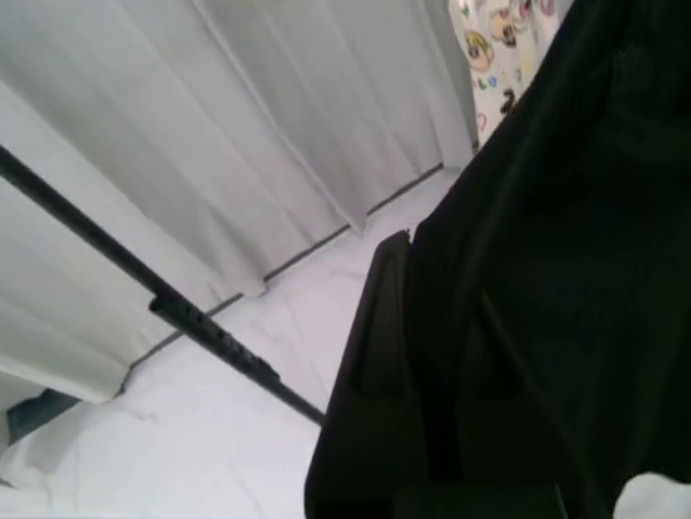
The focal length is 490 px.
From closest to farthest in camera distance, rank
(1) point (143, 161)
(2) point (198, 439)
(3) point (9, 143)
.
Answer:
(3) point (9, 143), (1) point (143, 161), (2) point (198, 439)

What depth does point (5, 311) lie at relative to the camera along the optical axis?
129.8cm

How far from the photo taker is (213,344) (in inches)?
27.31

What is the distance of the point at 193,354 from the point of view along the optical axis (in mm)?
1571

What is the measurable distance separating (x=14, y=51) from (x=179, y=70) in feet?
0.998

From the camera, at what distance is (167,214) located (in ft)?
4.394

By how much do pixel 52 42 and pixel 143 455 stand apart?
3.565ft

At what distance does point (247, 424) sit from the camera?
1.350 meters

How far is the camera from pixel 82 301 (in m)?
1.425

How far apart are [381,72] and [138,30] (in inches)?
24.62

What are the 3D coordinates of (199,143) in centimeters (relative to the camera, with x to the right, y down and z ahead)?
(-36.8, -29.7, 126.9)

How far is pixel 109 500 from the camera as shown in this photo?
1.380 m

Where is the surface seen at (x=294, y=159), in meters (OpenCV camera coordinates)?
(-0.140, -0.288, 1.418)

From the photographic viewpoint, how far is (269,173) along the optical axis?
1424mm

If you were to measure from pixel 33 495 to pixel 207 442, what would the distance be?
59.4 centimetres

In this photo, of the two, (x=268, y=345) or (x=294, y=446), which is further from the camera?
(x=268, y=345)

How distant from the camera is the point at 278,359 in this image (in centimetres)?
143.9

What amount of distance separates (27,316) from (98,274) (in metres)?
0.204

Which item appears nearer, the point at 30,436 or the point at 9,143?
the point at 9,143

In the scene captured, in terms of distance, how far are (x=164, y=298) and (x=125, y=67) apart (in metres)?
0.693

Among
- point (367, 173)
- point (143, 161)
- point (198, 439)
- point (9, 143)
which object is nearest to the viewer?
point (9, 143)

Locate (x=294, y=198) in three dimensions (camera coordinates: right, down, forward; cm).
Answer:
(-14.9, -18.8, 151.5)

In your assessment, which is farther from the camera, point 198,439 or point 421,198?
point 421,198
